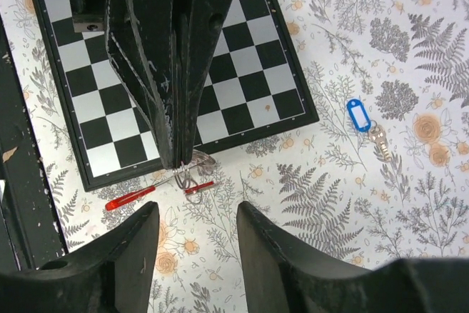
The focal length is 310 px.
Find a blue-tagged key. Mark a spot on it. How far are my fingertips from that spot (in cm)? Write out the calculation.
Where the fingertips would meet: at (197, 207), depth ≈ 14.9 cm
Blue-tagged key: at (355, 106), depth ≈ 43.1 cm
Forward = object depth - fingertip depth = 43.1 - 14.9 = 28.2 cm
Right of the fingertips ≈ 21.9 cm
Down from the fingertips ≈ -10.6 cm
Total distance = √(forward² + right² + down²) = √(28.2² + 21.9² + (-10.6)²) = 37.2 cm
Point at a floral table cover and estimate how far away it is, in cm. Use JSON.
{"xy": [399, 51], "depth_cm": 44.3}
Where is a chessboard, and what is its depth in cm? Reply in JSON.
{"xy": [255, 101], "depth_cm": 40.5}
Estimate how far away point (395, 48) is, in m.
0.443
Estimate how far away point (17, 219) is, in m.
0.398
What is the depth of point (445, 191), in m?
0.427
